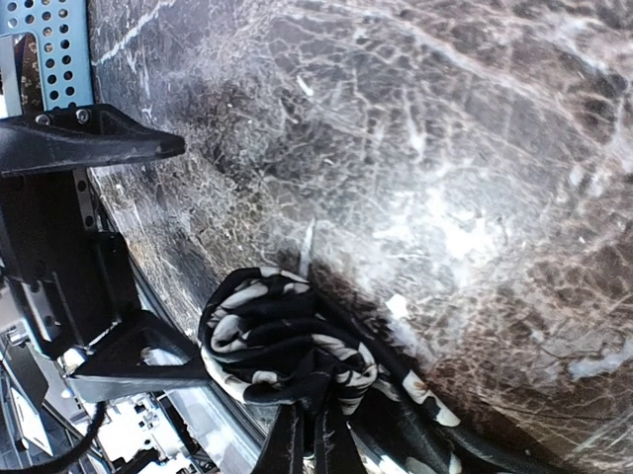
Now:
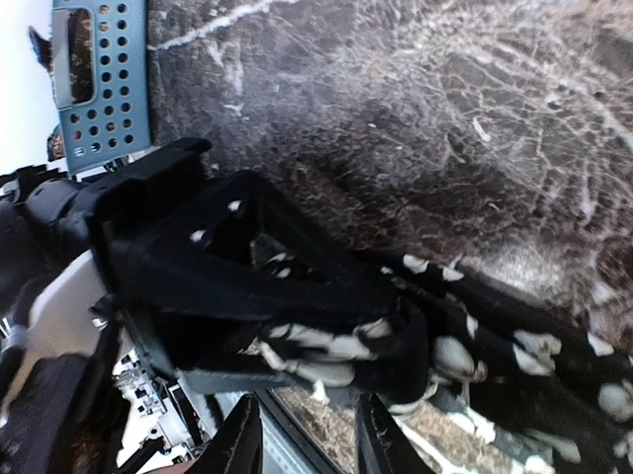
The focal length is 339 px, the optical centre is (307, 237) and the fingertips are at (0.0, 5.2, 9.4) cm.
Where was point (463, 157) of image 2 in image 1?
[295, 118]
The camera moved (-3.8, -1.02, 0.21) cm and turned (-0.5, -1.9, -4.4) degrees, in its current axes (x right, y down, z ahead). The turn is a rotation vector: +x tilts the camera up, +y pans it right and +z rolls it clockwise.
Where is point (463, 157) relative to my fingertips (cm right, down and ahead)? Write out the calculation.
In image 1: (295, 118)
Lens distortion: too large to triangulate
Depth by eye ≈ 7.9 cm
Right of the camera ≈ 4.0 cm
Down from the camera ≈ -2.1 cm
From the fingertips = (right, down, depth) − fingertips = (4.0, -2.1, 7.9) − (0.0, 5.2, 9.4) = (4.0, -7.3, -1.5) cm
Between the fingers? no
